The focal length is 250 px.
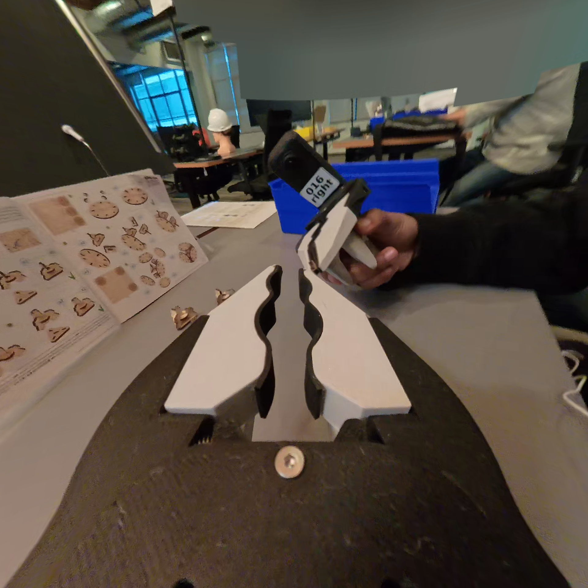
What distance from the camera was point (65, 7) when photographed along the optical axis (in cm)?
35.6

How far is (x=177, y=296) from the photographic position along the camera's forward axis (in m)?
0.366

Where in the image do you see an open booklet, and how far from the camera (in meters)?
(79,254), 0.294 meters

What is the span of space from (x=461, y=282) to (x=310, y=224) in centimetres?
21.3

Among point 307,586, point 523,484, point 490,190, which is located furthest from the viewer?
point 490,190

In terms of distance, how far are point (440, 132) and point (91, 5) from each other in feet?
21.984

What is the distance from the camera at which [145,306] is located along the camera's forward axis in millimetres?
348

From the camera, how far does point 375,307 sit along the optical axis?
30.0 cm

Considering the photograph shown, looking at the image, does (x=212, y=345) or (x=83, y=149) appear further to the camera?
(x=83, y=149)

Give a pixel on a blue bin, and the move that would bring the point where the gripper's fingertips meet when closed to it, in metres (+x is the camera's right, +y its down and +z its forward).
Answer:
(397,187), offset (0.158, -0.147, 0.222)

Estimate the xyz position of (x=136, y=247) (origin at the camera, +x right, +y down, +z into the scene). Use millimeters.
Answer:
(-225, -66, 353)

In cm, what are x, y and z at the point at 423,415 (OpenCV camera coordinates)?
(3.3, 3.1, 6.3)

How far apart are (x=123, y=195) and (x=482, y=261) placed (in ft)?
1.575

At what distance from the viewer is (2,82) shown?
0.284 meters

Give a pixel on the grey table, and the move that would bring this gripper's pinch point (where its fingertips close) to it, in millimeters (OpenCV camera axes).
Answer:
(445, 350), offset (145, 68, 83)

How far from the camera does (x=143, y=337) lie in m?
0.297

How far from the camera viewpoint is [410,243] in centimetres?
28.4

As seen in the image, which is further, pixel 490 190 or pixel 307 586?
pixel 490 190

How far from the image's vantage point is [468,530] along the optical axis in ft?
0.137

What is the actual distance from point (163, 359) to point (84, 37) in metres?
0.568
